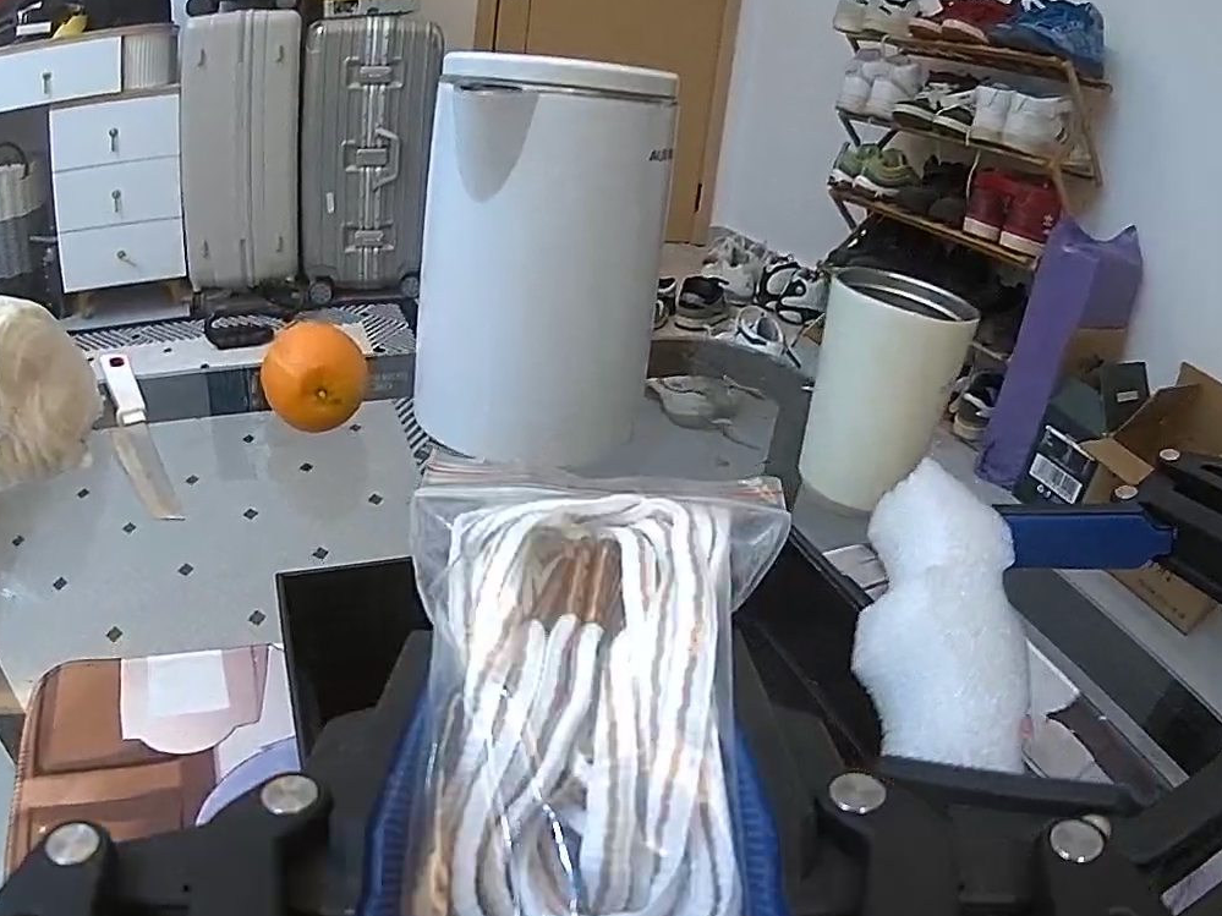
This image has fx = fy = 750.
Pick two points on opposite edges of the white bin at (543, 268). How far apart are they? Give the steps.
Real span ≈ 13.3 cm
Edges: (422, 250), (658, 273)
Span in the image = √((658 - 422)² + (273 - 250)²) = 237 px
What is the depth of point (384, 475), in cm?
40.4
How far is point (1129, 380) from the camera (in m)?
1.192
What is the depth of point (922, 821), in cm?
7.1
